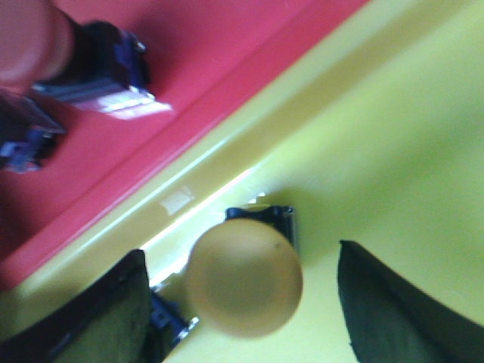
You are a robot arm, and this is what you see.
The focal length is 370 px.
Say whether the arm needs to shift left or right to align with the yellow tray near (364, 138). Right.
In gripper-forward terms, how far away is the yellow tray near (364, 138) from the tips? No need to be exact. 0.08 m.
